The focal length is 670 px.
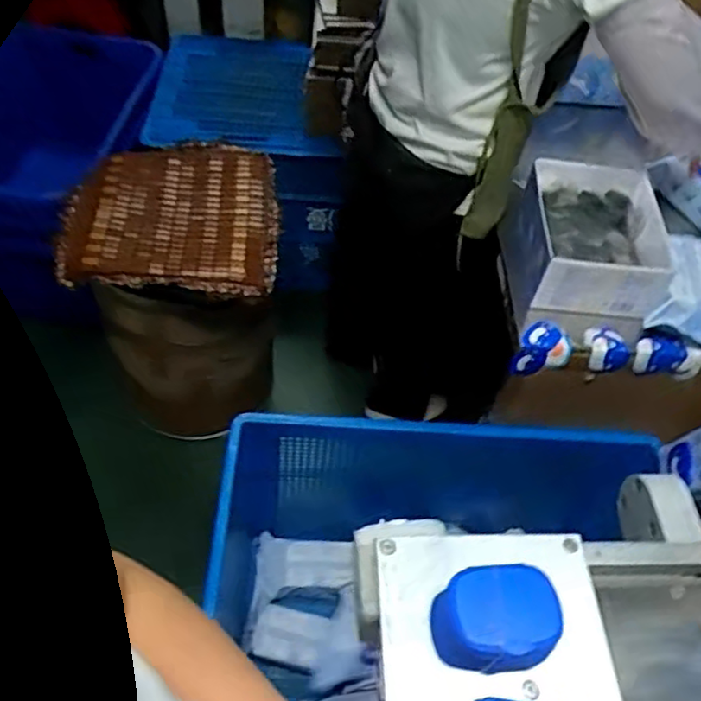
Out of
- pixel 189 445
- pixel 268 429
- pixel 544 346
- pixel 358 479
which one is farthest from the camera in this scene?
pixel 189 445

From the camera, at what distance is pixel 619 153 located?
1557 millimetres

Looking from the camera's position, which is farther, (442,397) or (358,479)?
(442,397)

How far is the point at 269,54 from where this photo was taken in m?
1.644

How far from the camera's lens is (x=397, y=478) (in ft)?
4.260

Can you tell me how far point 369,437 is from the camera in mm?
1208

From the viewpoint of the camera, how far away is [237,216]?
4.257 feet

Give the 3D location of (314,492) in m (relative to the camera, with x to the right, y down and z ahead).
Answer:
(-0.071, 0.277, 1.318)

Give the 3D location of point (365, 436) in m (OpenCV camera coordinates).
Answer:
(0.026, 0.154, 1.206)

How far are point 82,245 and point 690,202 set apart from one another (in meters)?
1.094

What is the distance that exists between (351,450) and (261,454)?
16.3 centimetres

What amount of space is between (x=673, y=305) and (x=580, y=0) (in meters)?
0.459

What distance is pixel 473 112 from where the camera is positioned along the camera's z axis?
102.5cm

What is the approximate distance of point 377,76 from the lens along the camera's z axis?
1.083m

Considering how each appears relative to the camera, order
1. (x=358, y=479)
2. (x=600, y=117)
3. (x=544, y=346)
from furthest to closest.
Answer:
1. (x=600, y=117)
2. (x=358, y=479)
3. (x=544, y=346)

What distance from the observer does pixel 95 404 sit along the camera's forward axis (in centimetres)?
167.2

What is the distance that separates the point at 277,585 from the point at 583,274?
2.771 ft

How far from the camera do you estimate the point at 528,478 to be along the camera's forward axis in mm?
1287

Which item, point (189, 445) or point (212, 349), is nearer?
point (212, 349)

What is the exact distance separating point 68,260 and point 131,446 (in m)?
0.647

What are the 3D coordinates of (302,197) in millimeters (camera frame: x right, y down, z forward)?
(-119, -383, 1686)

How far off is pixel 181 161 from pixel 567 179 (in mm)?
734

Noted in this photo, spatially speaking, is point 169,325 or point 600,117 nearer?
point 169,325
